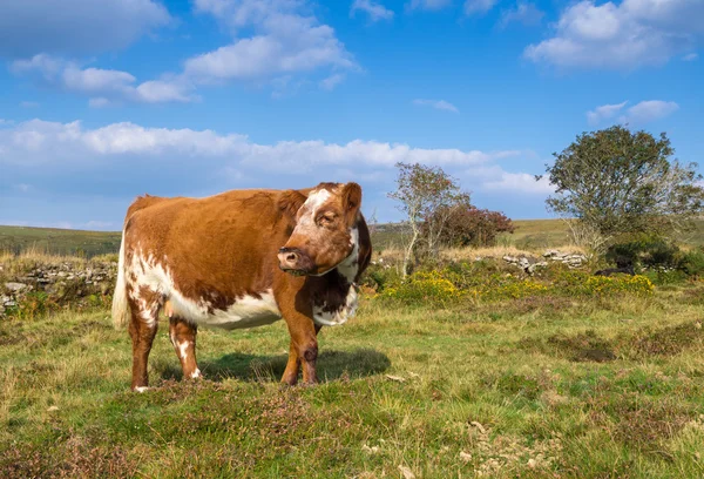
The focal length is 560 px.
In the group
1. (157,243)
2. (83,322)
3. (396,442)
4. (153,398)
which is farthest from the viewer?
(83,322)

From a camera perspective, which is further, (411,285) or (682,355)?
(411,285)

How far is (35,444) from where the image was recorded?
14.6ft

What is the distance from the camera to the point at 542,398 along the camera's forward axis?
19.1 feet

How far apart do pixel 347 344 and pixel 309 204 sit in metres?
6.24

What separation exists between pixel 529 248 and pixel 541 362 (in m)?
19.7

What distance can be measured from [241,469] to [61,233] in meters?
62.9

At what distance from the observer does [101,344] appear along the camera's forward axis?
11469mm

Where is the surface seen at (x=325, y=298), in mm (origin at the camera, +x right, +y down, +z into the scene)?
(-292, 656, 6176)

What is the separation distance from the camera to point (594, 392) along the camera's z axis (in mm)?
6070

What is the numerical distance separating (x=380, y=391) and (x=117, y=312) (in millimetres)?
3914

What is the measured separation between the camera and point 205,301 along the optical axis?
6594mm

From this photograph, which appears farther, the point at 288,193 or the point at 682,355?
the point at 682,355

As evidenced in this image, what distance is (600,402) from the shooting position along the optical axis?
5.38 m

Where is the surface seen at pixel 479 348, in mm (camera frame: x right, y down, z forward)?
(2414, 2058, 10586)

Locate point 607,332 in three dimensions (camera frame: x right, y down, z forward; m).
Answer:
(5.10, 1.86, 11.16)

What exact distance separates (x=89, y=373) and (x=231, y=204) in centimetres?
357

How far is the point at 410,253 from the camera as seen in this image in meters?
23.4

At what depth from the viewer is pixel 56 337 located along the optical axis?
11844mm

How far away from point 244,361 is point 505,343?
16.6ft

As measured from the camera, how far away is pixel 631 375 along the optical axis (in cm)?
714

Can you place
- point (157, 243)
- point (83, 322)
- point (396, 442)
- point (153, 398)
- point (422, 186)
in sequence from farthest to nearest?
point (422, 186) → point (83, 322) → point (157, 243) → point (153, 398) → point (396, 442)

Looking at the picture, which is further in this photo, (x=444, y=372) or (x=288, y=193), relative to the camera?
(x=444, y=372)
